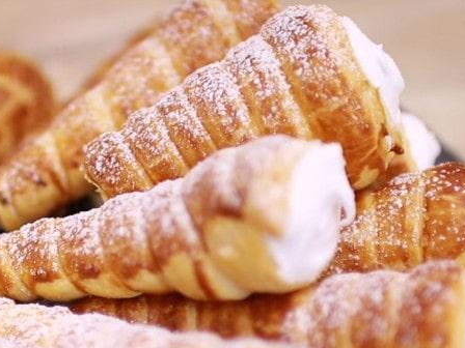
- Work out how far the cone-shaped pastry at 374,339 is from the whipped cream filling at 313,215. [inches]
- 1.4 inches
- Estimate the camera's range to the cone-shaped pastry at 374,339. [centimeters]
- 35.8 centimeters
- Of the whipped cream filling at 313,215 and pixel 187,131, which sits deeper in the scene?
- pixel 187,131
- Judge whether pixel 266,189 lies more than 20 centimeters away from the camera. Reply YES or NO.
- YES
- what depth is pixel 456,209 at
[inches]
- 15.9 inches
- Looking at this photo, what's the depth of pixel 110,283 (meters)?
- 0.402 meters
